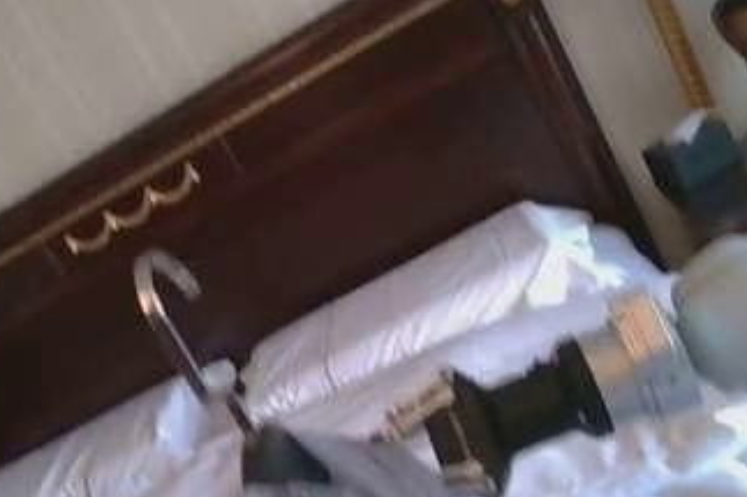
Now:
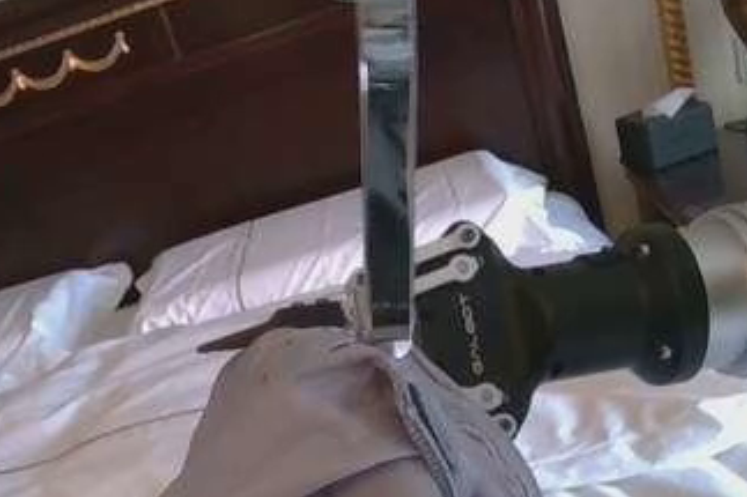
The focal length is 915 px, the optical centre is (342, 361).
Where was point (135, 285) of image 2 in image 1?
[239, 378]
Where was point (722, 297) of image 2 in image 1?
[619, 370]
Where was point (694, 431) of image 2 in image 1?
[713, 440]
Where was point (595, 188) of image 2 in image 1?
[638, 212]
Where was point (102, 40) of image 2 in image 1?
[175, 173]
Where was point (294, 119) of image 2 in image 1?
[352, 206]
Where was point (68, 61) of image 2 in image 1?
[149, 197]
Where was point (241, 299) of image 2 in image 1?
[331, 379]
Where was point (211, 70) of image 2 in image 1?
[272, 179]
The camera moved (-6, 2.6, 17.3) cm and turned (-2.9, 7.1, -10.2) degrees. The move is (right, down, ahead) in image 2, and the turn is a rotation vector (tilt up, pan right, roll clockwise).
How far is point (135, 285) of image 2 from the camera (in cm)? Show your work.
In image 1: (239, 378)
Lens distortion: small
Without the rotation = (239, 378) rotated by (2.9, -7.1, 10.2) degrees = (125, 303)
Parallax in y = 303 − 285 = 18 px
Pixels from centre = 303 − 361 = -58 px
Depth = (focal length × move down − pixels from centre × move ahead) / parallax = (915 × 2.6 − (-58) × 17.3) / 18 = (2379 − (-1003.4)) / 18 = 3382.4 / 18 = 187.9 cm
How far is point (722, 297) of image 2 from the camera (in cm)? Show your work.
In image 1: (619, 370)
Lens distortion: small
Without the rotation = (619, 370) rotated by (2.9, -7.1, 10.2) degrees = (498, 362)
Parallax in x = 498 − 722 = -224 px
Pixels from centre = 498 − 342 = 156 px
Depth = (focal length × move right − pixels from centre × move ahead) / parallax = (915 × (-6) − 156 × 17.3) / (-224) = (-5490 − 2698.8) / (-224) = -8188.8 / (-224) = 36.6 cm
